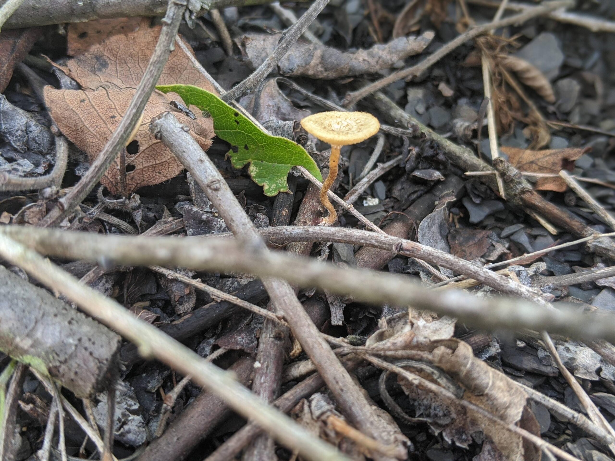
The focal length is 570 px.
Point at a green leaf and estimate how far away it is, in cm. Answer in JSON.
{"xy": [248, 141], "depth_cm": 15.3}
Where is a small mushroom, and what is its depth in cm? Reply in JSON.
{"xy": [338, 137], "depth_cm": 13.5}
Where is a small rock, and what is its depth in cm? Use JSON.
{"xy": [544, 54], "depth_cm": 22.3}
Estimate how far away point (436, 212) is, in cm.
16.3
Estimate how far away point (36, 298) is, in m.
0.12
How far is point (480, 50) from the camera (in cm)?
21.0
